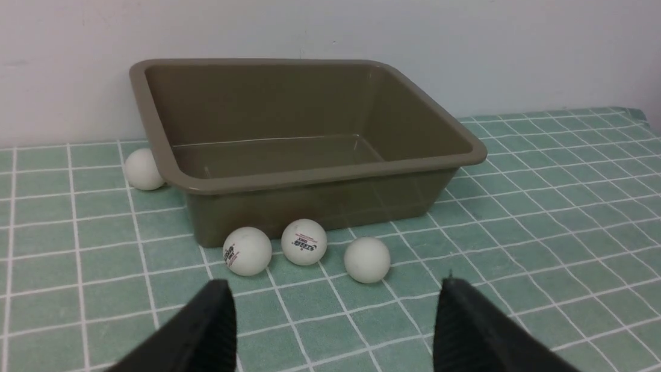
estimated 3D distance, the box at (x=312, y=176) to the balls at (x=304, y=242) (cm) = 6.1
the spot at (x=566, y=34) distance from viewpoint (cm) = 78.2
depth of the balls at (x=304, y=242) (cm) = 45.2
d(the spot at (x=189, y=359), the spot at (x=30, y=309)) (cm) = 36.7
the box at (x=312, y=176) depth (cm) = 42.8
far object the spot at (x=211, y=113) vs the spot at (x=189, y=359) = spot at (x=211, y=113)
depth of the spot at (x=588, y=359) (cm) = 44.8
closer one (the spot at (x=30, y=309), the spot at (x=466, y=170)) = spot at (x=30, y=309)
